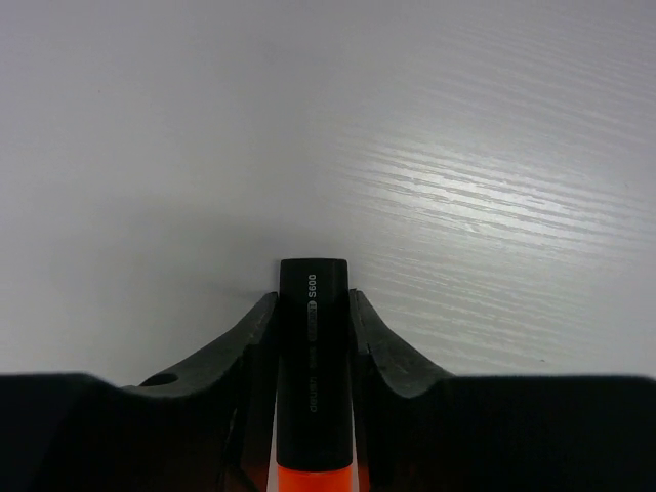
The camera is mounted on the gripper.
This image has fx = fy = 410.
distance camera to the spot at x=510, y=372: 150 millimeters
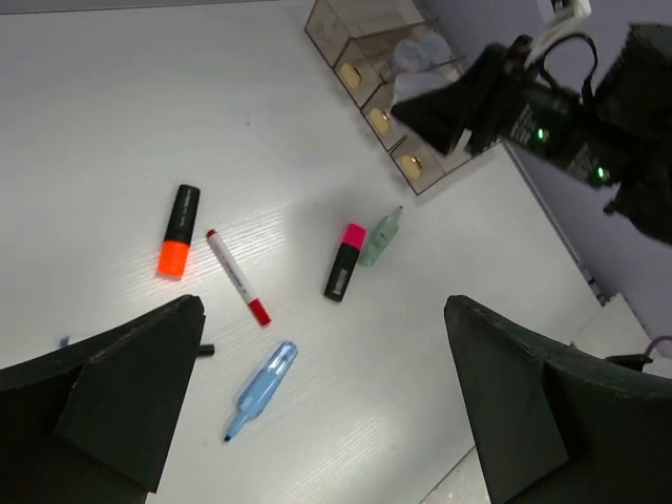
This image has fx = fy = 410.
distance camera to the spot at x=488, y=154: 733 millimeters
